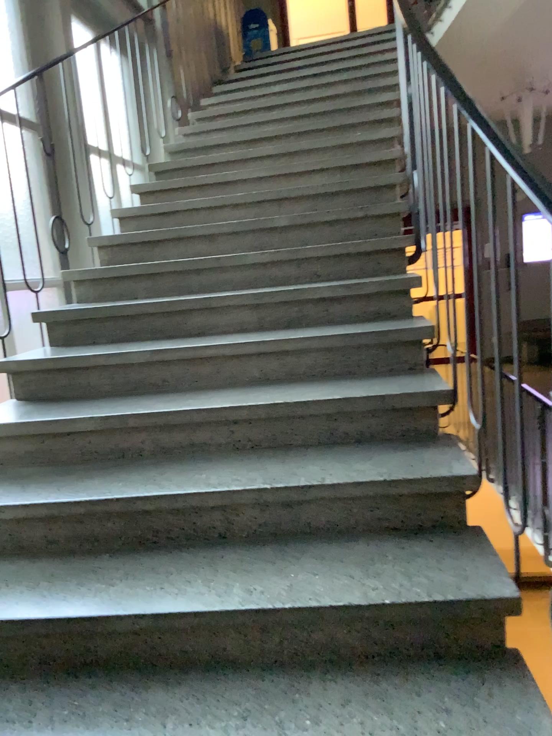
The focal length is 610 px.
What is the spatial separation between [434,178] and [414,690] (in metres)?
1.48

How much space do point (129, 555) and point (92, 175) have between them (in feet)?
8.85

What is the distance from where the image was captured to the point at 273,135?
13.6 feet

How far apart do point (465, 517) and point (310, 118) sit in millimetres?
3398

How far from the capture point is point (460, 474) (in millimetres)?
1592

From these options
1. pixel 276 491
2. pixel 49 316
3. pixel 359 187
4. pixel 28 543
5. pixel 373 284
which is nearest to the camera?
pixel 276 491

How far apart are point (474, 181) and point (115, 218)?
2.46 m

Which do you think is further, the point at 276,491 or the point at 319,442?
the point at 319,442

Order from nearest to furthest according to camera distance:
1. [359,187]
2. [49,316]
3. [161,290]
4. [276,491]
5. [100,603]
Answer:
1. [100,603]
2. [276,491]
3. [49,316]
4. [161,290]
5. [359,187]

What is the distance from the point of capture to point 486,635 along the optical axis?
4.32 ft

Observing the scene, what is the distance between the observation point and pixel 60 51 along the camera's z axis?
3574mm

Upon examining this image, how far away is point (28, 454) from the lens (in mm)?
2027

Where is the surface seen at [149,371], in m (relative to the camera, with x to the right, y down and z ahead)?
(-0.46, 0.04, 2.24)

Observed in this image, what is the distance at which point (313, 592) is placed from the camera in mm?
1362

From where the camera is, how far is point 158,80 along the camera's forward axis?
14.1 ft

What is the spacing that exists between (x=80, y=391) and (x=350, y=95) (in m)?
3.23

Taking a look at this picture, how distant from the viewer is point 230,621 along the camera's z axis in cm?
137

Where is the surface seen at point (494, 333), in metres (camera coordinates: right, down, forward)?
(0.50, -0.06, 1.38)

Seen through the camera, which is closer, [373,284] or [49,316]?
[373,284]

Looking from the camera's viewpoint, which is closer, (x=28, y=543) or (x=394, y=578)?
(x=394, y=578)

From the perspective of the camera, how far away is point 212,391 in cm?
216

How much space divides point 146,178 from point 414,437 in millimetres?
2774

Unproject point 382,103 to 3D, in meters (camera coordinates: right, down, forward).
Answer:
(0.72, -1.72, 4.09)
